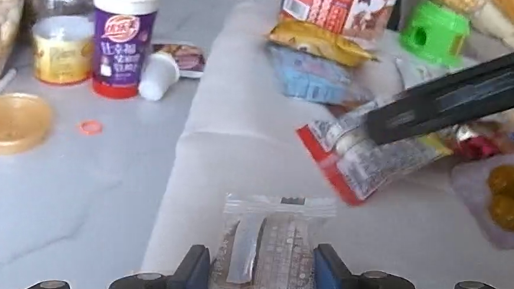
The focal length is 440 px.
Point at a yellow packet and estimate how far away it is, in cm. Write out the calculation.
Location: (321, 38)
Edges: (274, 26), (370, 59)
Size in the image = √((370 − 274)² + (59 − 26)²) = 102 px
Physical size ≈ 8.5 cm
Depth = focal length × physical size / size in the image = 440 × 8.5 / 102 = 36.7 cm
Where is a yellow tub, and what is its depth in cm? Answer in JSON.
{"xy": [62, 50], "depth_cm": 45.8}
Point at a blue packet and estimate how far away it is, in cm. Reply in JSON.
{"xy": [310, 74], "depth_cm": 33.0}
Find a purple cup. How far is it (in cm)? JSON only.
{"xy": [127, 38], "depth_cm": 44.8}
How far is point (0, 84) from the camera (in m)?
0.441
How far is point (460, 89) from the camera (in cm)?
16.1
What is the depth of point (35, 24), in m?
0.450
